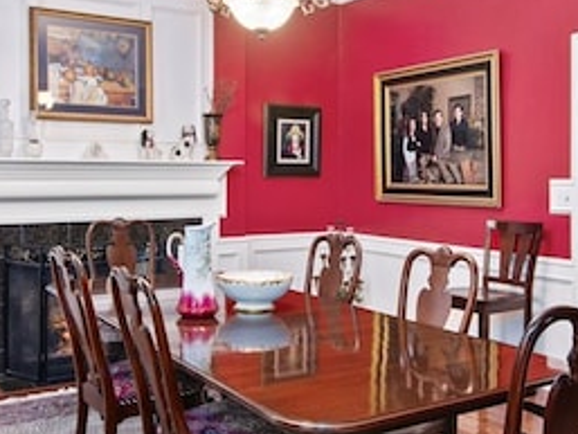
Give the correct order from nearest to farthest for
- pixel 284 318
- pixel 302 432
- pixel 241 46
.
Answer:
1. pixel 302 432
2. pixel 284 318
3. pixel 241 46

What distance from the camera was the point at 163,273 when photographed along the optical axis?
17.6ft

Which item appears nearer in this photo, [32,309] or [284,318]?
[284,318]

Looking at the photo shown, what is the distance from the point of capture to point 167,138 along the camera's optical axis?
5.48 m

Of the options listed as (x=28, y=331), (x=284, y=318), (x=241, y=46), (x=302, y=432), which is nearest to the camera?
(x=302, y=432)

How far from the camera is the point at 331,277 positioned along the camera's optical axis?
381 centimetres

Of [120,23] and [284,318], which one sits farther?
[120,23]

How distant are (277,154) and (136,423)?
2714 mm

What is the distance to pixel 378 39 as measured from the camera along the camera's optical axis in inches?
230

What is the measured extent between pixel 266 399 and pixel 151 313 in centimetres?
40

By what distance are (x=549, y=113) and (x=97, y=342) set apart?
3.05 m

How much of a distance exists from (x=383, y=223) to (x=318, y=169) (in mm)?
759

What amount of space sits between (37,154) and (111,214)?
0.61 m

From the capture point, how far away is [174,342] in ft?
8.51

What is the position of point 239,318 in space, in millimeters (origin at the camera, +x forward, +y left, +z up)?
(3034, 192, -400)

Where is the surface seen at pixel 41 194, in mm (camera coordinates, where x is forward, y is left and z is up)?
(4856, 1524, 130)

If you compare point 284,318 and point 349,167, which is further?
point 349,167

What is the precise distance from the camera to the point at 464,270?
5.10 m

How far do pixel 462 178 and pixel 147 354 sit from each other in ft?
11.0

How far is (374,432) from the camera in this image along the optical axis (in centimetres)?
176

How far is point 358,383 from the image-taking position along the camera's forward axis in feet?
6.78

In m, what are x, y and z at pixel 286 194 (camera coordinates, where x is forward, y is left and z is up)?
(6.10, 0.01, 0.17)

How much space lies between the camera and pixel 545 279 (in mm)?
4547
